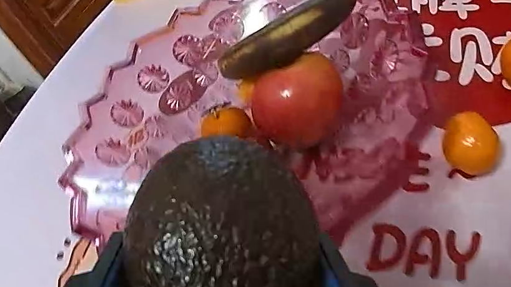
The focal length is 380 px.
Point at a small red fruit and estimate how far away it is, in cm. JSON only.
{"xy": [297, 100], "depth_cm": 23.7}
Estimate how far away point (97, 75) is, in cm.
49.3
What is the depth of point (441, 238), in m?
0.20
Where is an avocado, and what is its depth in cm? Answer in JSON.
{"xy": [220, 255], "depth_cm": 8.4}
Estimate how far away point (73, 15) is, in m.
1.39
